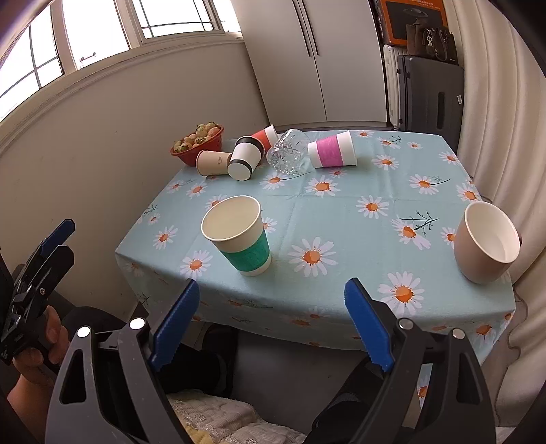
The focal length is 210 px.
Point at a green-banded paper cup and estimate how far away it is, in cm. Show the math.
Pixel: (234, 225)
Endpoints: (227, 199), (242, 273)
Span in the image = √((242 − 227)² + (273 − 199)²) = 76 px
Physical span ≈ 10.1 cm
Distance from the camera = focal length × physical span ÷ span in the image = 210 × 10.1 ÷ 76 = 27.9 cm
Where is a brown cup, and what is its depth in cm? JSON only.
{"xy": [211, 162], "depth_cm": 47.6}
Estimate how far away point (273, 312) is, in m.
0.277
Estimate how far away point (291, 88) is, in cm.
140.2
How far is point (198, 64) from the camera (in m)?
0.877
